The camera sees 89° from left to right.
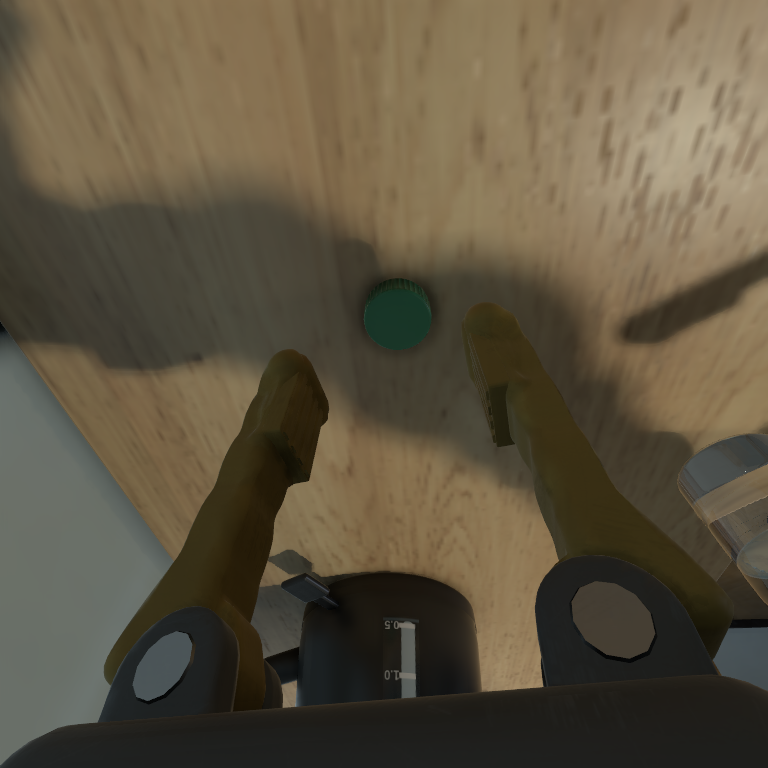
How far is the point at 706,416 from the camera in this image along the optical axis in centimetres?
22.5

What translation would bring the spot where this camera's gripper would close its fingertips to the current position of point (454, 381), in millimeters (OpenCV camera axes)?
(36, 5, 78)

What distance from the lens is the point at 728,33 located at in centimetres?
13.1

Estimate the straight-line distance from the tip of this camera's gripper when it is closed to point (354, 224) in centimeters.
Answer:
7.1

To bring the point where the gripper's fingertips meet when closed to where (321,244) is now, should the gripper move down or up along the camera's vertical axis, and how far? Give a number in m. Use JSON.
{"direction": "up", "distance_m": 0.055}

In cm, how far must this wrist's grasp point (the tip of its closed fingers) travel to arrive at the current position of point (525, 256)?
8.8

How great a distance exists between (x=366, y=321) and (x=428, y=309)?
0.093 ft

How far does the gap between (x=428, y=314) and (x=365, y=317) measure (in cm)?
2.8

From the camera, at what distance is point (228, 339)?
20.1cm

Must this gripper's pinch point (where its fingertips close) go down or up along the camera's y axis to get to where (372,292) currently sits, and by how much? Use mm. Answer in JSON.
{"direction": "up", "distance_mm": 36}

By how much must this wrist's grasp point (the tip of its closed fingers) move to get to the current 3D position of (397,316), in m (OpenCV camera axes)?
(0.004, -0.024, 0.041)

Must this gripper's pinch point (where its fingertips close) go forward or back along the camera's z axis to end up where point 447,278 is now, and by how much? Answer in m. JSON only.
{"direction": "forward", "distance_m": 0.045}

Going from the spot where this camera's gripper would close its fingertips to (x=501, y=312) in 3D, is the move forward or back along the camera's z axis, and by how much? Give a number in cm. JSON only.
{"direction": "back", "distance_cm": 1.9}

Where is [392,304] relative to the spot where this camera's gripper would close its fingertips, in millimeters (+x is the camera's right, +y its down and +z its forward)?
(2, -29, 38)

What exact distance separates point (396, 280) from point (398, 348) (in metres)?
0.031

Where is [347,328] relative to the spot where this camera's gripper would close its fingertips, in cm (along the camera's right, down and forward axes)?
(-2.0, -2.2, 6.0)

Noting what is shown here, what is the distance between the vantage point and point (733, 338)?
0.644ft

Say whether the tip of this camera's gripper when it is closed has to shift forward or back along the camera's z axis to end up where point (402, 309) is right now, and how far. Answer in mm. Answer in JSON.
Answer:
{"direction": "forward", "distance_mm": 39}

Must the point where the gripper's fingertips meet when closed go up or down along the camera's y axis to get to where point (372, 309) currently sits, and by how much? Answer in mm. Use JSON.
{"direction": "up", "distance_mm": 27}

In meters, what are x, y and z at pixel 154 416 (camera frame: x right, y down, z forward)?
(-0.135, 0.019, 0.231)
